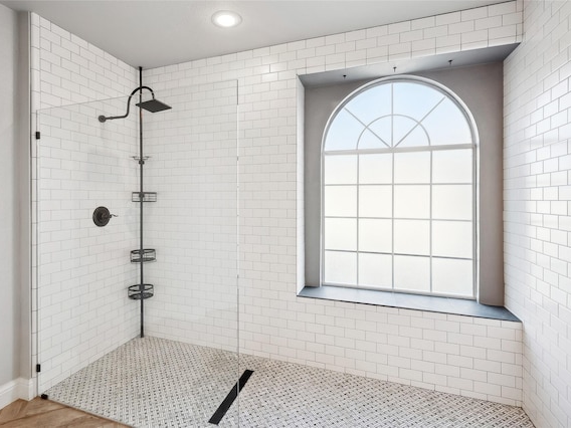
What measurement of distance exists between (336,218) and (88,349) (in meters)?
2.06

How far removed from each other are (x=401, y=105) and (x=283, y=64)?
101 cm

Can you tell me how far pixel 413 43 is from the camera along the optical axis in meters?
2.15

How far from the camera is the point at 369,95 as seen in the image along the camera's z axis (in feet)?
8.48

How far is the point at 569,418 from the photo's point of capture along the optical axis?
147 cm

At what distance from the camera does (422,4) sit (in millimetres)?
1984

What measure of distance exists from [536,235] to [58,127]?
3002 mm

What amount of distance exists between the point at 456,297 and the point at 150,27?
303cm

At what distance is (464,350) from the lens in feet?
6.82

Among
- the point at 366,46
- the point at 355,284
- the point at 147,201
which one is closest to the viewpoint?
the point at 147,201

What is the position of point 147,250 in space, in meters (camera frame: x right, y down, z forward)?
(-0.84, 0.22, 1.84)

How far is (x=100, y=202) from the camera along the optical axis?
1.96m

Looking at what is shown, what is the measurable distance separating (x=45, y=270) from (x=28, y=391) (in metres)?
0.77

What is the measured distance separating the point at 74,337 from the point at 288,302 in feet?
4.88

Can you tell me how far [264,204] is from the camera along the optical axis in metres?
2.49

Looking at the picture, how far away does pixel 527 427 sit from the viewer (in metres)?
1.79

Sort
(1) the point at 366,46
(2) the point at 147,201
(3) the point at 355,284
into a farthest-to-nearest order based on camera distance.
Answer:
(3) the point at 355,284, (1) the point at 366,46, (2) the point at 147,201

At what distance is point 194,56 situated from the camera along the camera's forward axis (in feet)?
8.50

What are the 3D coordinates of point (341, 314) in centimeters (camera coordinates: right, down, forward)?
(42, 76, 233)

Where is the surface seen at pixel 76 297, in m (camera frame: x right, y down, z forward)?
(-1.38, 0.56, 1.99)

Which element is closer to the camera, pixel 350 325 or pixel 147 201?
pixel 147 201

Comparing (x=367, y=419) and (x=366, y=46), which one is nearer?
(x=367, y=419)
